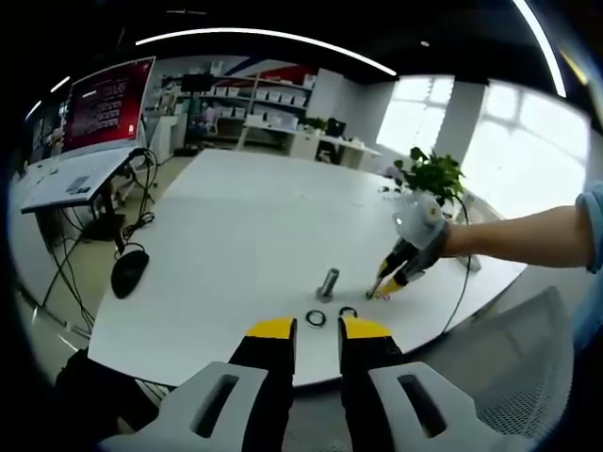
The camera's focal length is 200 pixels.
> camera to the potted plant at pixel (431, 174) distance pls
87 cm.
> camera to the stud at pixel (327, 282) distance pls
34 cm.
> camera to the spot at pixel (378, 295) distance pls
39 cm.
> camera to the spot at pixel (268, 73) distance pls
379 cm.
